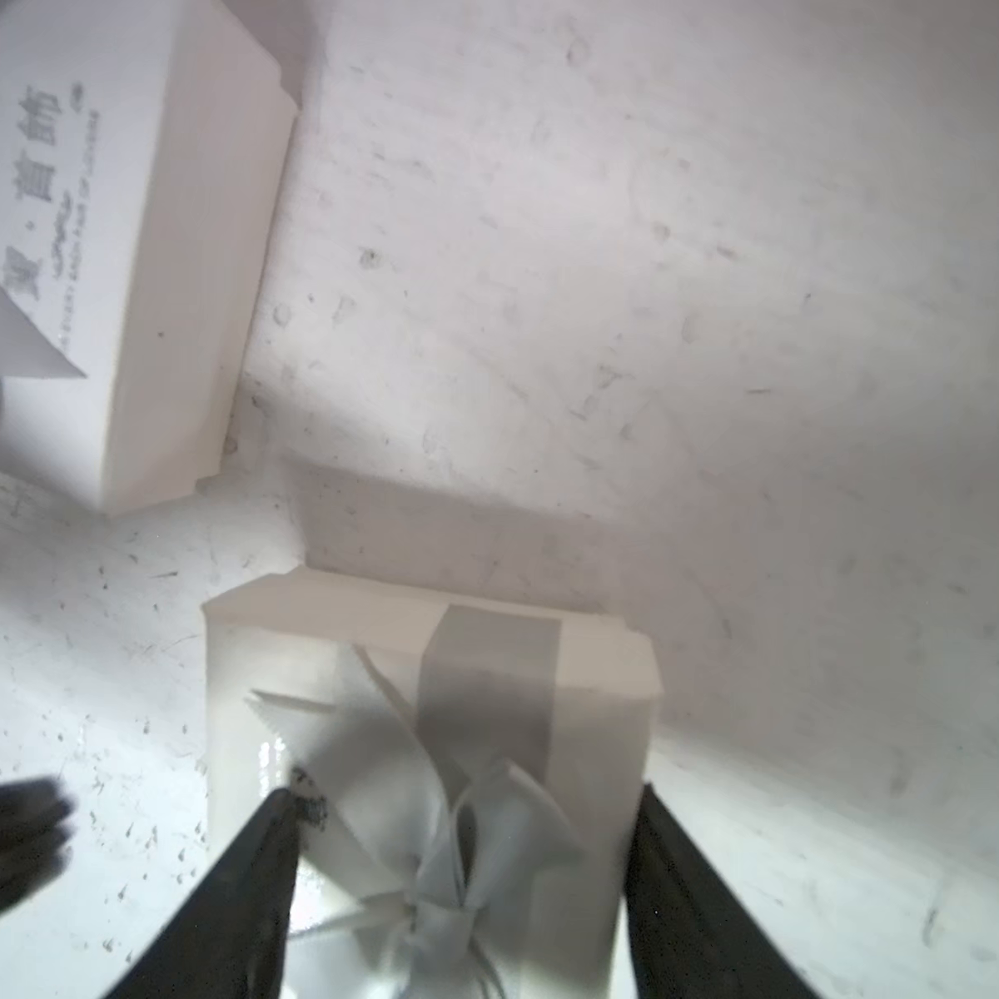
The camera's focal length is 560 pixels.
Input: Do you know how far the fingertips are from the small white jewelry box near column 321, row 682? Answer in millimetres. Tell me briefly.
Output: 33 millimetres away.
